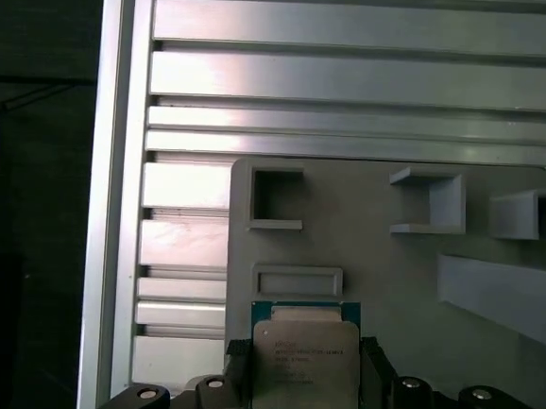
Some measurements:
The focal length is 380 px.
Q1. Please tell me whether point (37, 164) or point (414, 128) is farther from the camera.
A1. point (37, 164)

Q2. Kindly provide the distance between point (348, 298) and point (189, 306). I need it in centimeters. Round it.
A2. 11 cm

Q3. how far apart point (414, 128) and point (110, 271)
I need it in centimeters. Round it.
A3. 23 cm

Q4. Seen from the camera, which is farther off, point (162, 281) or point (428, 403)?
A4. point (162, 281)

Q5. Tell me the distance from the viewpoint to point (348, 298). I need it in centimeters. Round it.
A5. 25 cm

